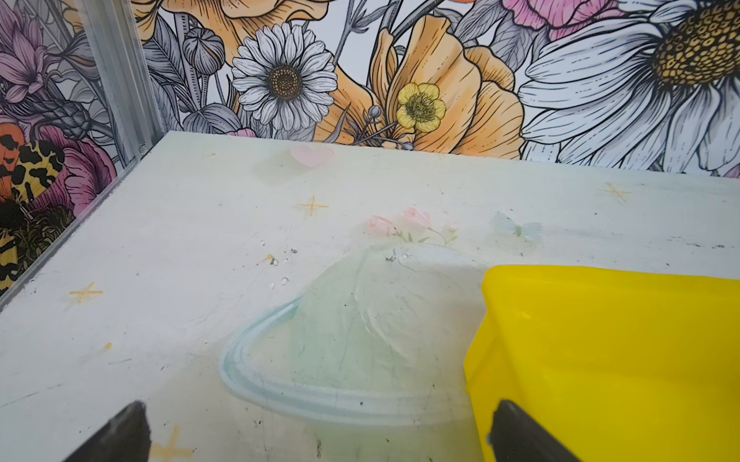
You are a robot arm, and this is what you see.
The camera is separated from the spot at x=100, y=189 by 38.3 centimeters.
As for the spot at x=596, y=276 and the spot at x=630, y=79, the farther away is the spot at x=630, y=79.
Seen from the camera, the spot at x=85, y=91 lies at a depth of 34.5 centimeters.
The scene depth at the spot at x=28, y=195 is 28.7 centimeters.
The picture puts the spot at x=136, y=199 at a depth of 31.7 centimeters.
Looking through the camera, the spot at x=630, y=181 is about 43.9 centimeters away.
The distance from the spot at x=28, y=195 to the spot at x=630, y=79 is 63.0 centimeters.
